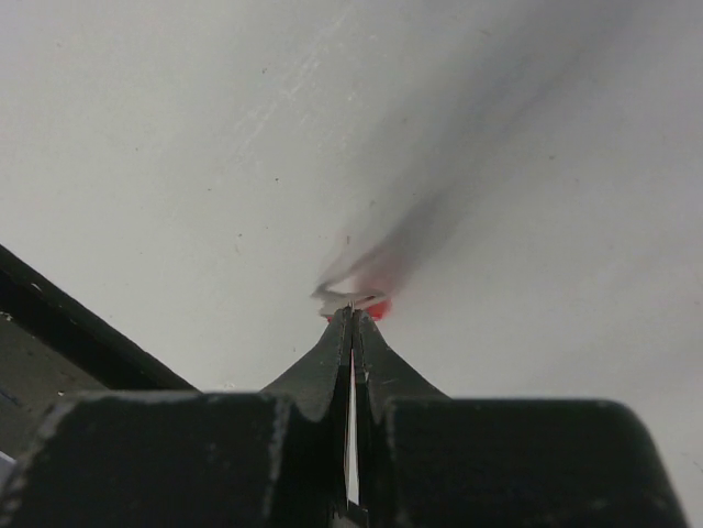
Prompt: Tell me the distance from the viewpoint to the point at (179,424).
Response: 3.3 centimeters

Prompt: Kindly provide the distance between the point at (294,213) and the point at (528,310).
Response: 11.4 centimeters

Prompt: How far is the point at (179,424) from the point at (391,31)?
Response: 15.1 centimeters

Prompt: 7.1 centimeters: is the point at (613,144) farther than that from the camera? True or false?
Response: true

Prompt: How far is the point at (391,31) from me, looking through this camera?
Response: 14.9 centimeters

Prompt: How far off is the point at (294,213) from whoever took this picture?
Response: 18.7 centimeters

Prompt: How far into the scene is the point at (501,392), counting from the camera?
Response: 22.1 centimeters

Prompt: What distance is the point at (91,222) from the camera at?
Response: 20.3 centimeters

